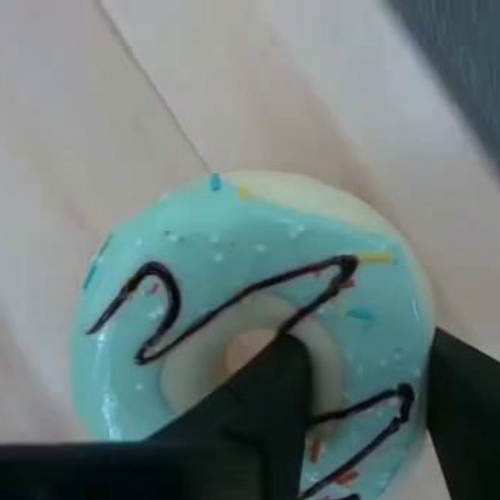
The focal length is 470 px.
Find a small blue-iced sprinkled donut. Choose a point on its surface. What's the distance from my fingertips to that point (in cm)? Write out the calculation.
Where the fingertips would meet: at (366, 343), depth ≈ 10.9 cm
Small blue-iced sprinkled donut: at (257, 251), depth ≈ 8.9 cm
Ahead = object depth − fingertip depth = 8.9 − 10.9 = -2.0 cm
Right of the fingertips ≈ -2.3 cm
Down from the fingertips ≈ -2.1 cm
Straight-line distance = √(ahead² + right² + down²) = √((-2.0)² + (-2.3)² + (-2.1)²) = 3.7 cm
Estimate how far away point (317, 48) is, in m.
0.145
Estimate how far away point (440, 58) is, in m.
0.142
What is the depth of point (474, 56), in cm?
14.1
